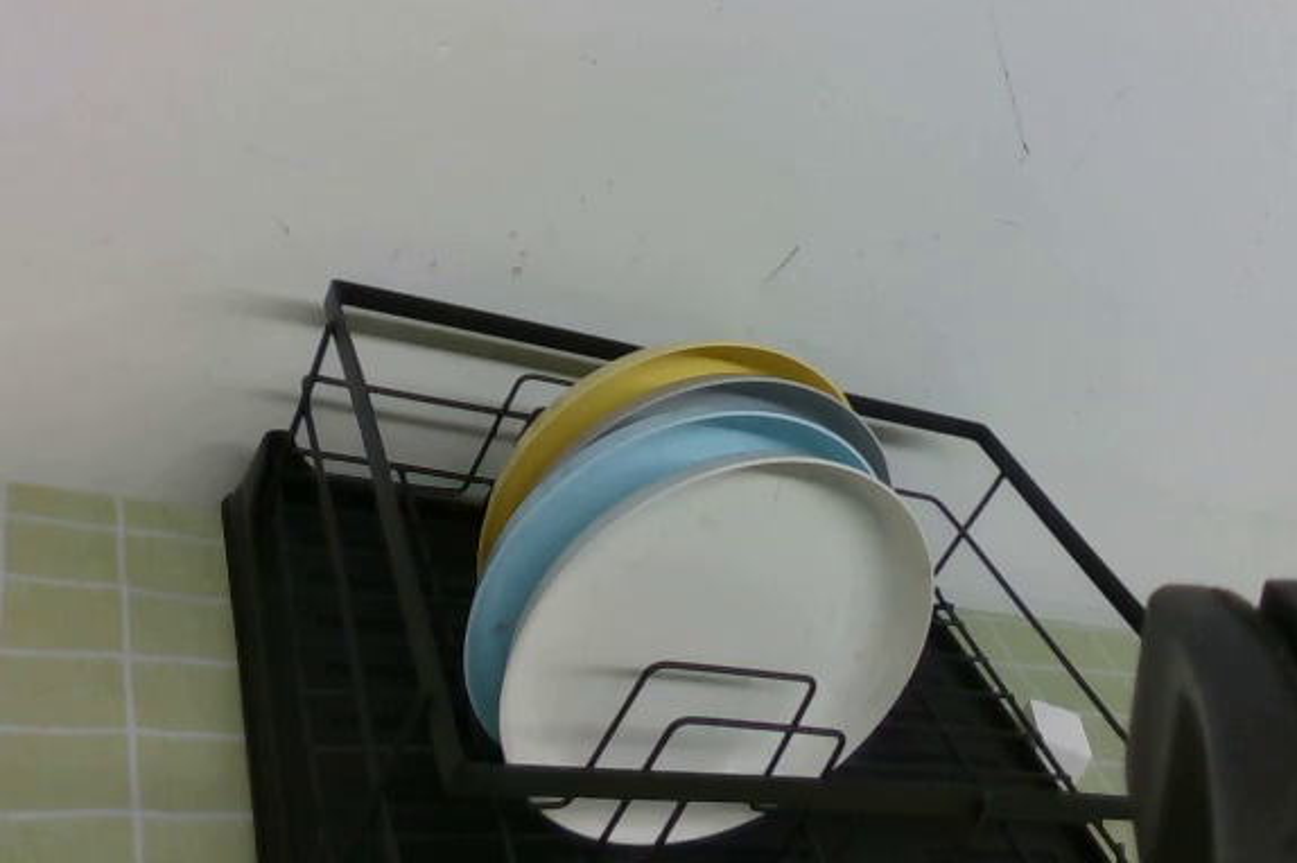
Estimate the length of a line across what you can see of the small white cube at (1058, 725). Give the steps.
Actual size ≈ 4.8 cm
Opposite edges: (1040, 700), (1088, 766)
Size in the image = √((1088 − 1040)² + (766 − 700)²) = 82 px
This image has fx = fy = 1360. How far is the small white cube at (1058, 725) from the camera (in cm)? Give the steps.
Distance from the camera = focal length × actual size / size in the image = 1360 × 4.8 / 82 = 79.6 cm
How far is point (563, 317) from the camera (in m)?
0.754
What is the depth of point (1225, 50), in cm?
77.8
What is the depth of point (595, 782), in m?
0.469
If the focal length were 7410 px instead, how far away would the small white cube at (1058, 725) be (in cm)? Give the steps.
Distance from the camera = focal length × actual size / size in the image = 7410 × 4.8 / 82 = 433.8 cm
